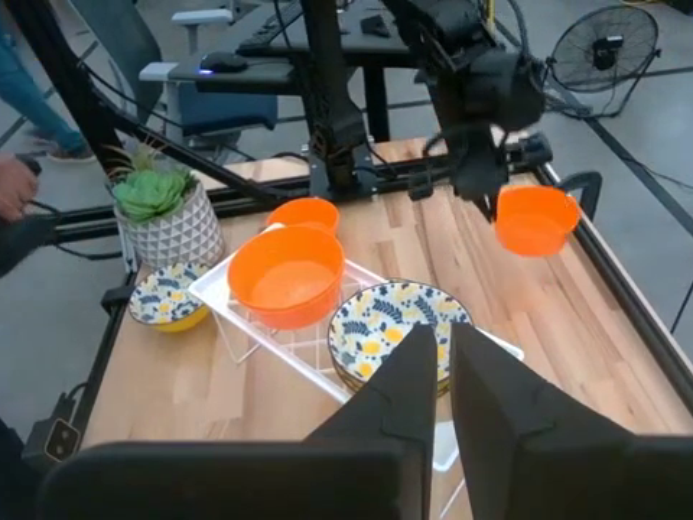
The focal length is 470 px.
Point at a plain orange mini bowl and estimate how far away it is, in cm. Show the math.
Location: (305, 211)
Endpoints: (277, 209), (338, 218)
Apparent size = √((338 − 277)² + (218 − 209)²) = 62 px
True size ≈ 10.8 cm
Distance from the camera = focal length × true size ÷ apparent size = 470 × 10.8 ÷ 62 = 81.9 cm
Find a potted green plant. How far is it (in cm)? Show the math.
Location: (163, 210)
Endpoints: (137, 151), (185, 260)
Apparent size = √((185 − 137)² + (260 − 151)²) = 119 px
True size ≈ 17.8 cm
Distance from the camera = focal length × true size ÷ apparent size = 470 × 17.8 ÷ 119 = 70.3 cm
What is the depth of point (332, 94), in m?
0.731
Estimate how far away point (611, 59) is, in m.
2.584
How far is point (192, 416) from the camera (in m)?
0.580
